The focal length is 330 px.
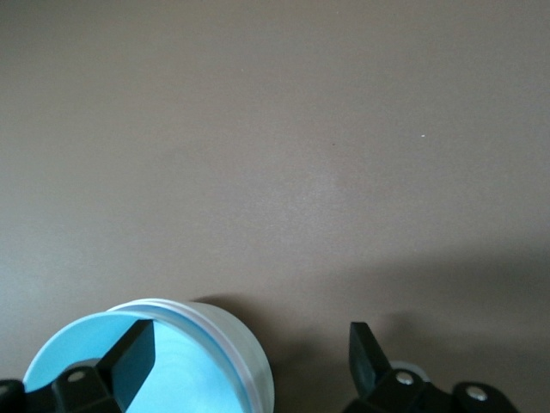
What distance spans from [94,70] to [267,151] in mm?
173

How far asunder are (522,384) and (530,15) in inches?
7.26

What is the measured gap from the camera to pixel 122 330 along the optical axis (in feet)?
0.573

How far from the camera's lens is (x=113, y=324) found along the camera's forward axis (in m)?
0.169

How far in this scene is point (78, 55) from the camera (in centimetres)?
27.8

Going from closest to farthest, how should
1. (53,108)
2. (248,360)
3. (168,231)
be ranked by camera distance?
(248,360) → (168,231) → (53,108)

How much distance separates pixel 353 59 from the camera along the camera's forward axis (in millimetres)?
200

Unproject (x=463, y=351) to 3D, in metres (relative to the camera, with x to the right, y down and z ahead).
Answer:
(0.095, 0.073, 0.168)

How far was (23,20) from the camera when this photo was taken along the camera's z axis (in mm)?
306

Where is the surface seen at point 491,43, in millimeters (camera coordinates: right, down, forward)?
(114, -88, 175)

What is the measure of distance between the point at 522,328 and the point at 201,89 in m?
0.235

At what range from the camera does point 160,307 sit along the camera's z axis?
0.564 feet

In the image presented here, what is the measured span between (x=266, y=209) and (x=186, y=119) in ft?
0.295

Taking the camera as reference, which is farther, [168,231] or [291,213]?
[168,231]

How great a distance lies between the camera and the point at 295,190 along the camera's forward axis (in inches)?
8.08

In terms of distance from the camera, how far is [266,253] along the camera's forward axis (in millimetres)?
208

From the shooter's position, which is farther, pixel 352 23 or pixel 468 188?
pixel 352 23

